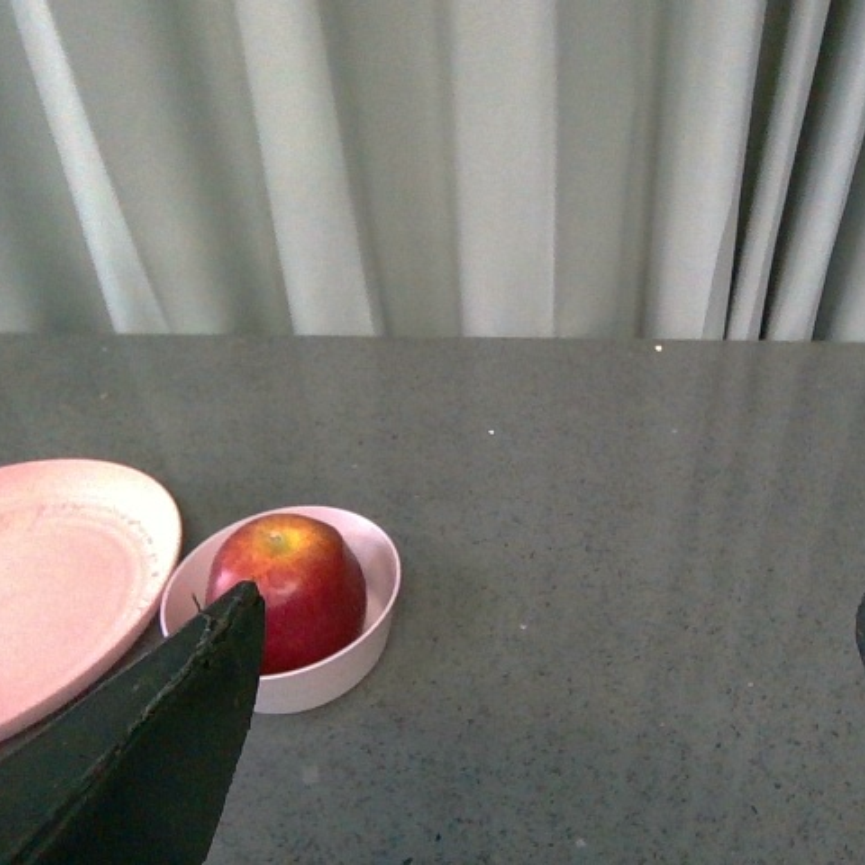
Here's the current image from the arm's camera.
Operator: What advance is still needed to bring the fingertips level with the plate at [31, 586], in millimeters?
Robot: roughly 249 millimeters
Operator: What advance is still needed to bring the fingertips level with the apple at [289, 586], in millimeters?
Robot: roughly 184 millimeters
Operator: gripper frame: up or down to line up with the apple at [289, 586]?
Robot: down
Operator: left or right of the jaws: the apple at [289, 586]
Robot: left
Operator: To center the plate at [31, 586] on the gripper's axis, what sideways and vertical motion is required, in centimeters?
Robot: 29.1 centimeters left, then 22.0 centimeters down
